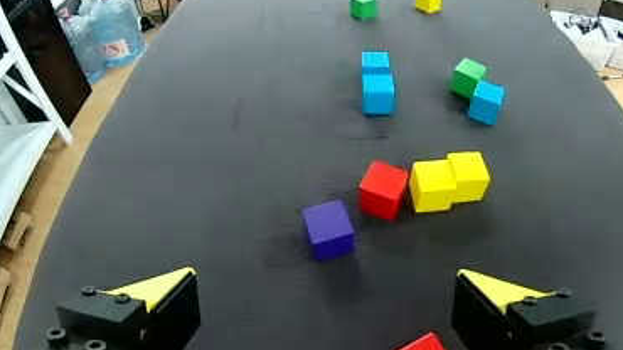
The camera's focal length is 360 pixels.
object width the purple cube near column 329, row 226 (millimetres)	31
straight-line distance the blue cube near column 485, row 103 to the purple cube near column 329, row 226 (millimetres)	205
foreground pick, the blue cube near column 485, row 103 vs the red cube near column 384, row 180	red cube
